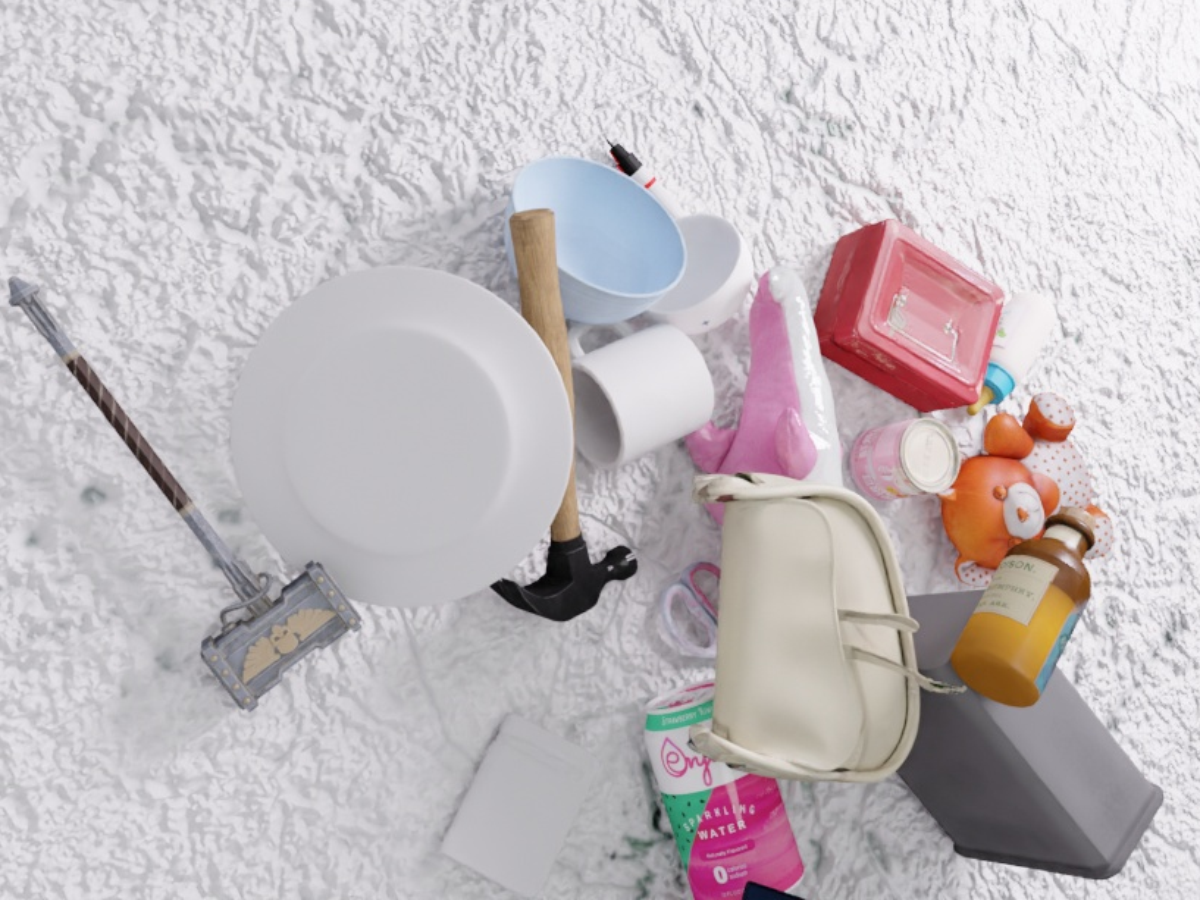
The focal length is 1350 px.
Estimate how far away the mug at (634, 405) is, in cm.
106.8
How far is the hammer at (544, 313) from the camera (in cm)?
98.8
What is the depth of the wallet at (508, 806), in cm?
99.7
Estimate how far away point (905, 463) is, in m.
1.152
